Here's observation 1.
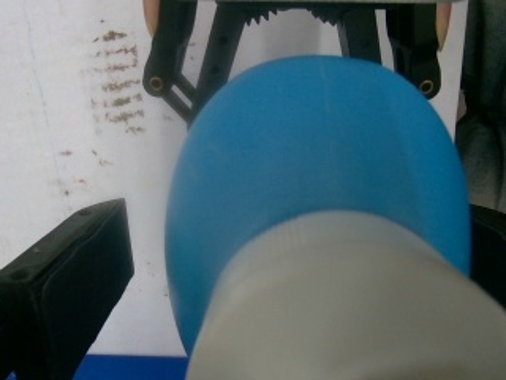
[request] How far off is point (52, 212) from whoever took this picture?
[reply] ~27.5cm.
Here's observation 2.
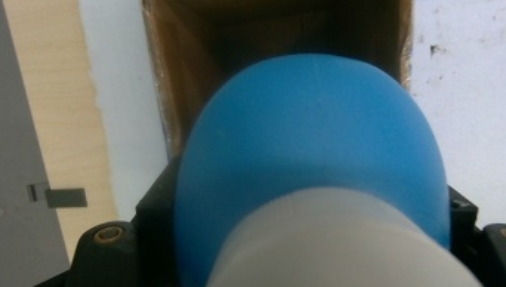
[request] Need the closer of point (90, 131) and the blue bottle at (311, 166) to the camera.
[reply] The blue bottle at (311, 166).
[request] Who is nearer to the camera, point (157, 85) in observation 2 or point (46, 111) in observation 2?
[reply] Point (157, 85) in observation 2.
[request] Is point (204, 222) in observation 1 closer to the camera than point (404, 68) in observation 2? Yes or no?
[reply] Yes.
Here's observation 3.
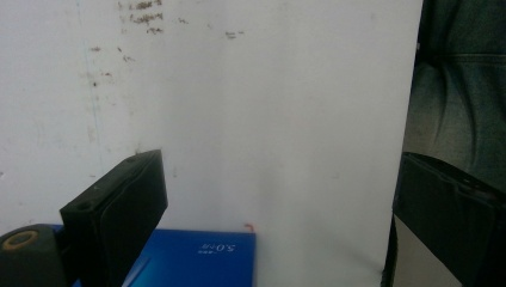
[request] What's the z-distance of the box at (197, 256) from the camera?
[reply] ~23.4cm.
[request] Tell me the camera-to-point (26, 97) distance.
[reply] ~25.0cm.
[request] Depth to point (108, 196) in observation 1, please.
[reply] ~26.9cm.
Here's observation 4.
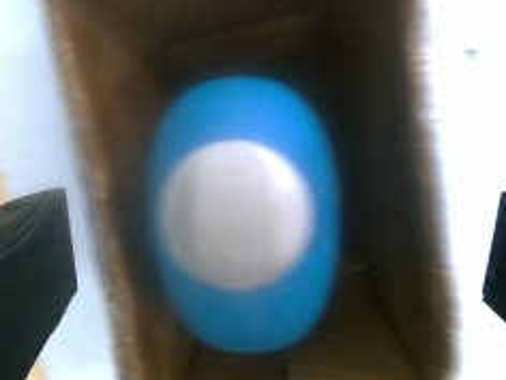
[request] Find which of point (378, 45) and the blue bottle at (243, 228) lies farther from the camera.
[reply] Point (378, 45).
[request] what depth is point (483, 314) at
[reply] ~29.9cm.
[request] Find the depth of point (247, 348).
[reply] ~13.9cm.
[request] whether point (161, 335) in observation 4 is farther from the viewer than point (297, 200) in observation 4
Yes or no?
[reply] Yes.
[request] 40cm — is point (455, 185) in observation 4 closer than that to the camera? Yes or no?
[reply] Yes.
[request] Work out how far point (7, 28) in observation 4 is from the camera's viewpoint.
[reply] ~29.3cm.
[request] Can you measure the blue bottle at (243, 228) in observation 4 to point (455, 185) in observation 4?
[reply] ~22.8cm.
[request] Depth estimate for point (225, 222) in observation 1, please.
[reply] ~8.3cm.
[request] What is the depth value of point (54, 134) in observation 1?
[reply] ~25.9cm.
